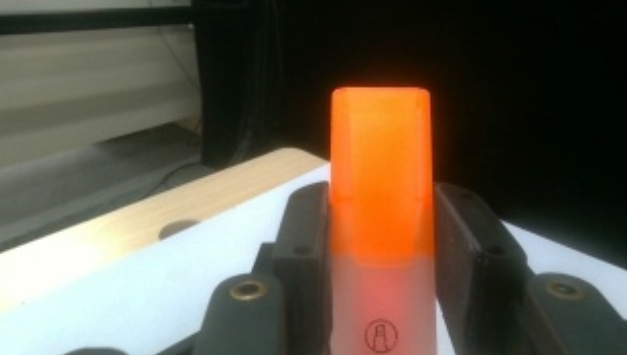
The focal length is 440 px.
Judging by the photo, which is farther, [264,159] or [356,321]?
[264,159]

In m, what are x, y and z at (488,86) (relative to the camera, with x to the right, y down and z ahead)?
(0.328, -0.171, 0.814)

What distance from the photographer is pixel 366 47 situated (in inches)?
40.44

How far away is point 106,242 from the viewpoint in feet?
1.43

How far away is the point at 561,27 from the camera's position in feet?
2.28

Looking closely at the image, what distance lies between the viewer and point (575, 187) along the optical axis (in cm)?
73.4

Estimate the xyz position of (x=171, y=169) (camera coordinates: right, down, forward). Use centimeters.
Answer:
(-60.2, -3.3, 191.7)

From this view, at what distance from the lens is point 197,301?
13.65 inches

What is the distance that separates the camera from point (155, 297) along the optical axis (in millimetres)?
347

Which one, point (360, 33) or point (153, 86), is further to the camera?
point (153, 86)

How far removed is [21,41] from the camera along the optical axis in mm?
1260

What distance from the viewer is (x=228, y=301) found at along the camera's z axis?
2.59 inches

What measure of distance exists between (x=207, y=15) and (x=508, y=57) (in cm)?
84.4

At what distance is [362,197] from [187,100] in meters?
1.81

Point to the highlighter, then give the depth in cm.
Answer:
(380, 254), 9.0 cm

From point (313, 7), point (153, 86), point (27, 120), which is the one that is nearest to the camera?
point (313, 7)

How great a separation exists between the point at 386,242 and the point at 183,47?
1.74m

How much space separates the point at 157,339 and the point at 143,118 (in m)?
1.49
